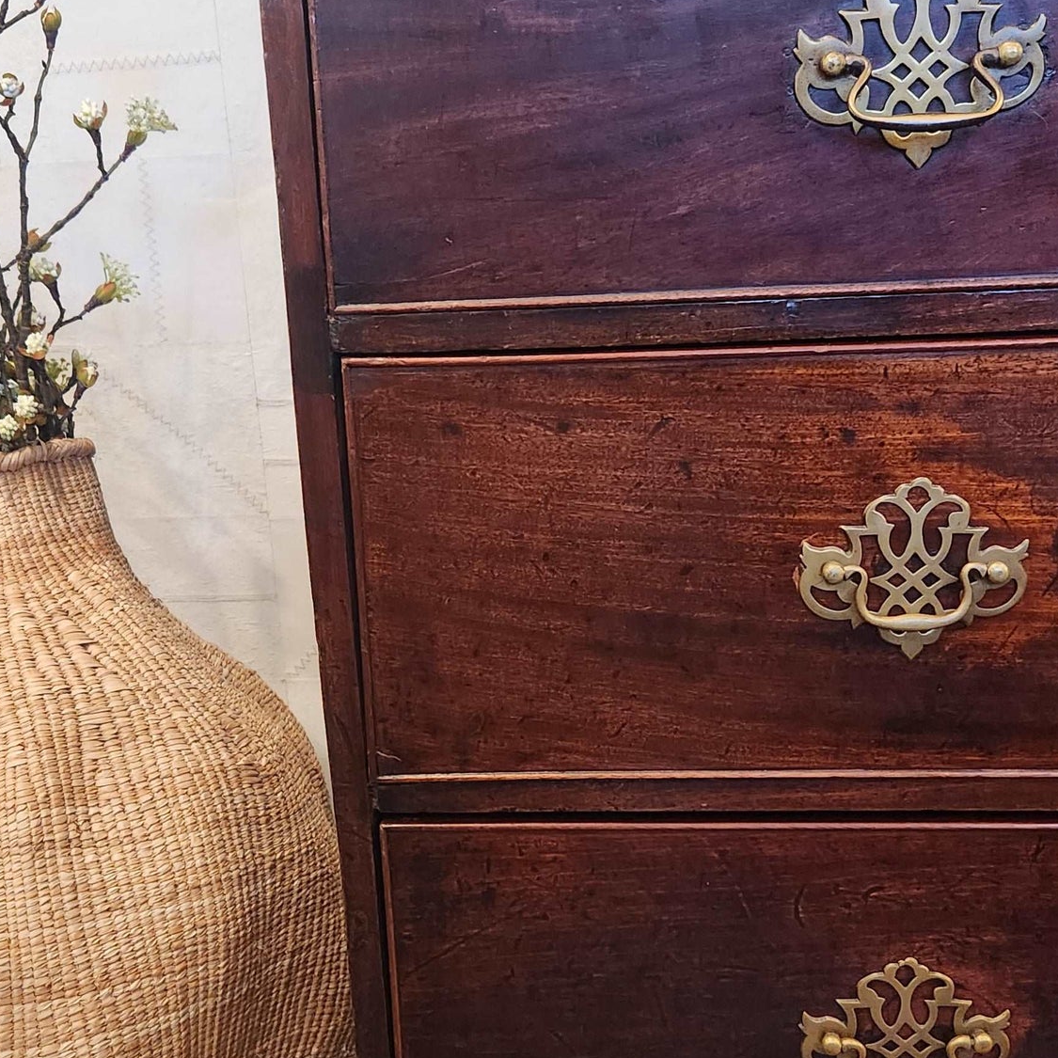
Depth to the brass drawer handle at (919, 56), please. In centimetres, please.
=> 86.2 centimetres from the camera.
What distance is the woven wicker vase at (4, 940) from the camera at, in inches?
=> Looks like 44.5 inches.
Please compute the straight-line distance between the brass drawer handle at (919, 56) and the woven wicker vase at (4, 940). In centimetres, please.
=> It comes to 68.1 centimetres.
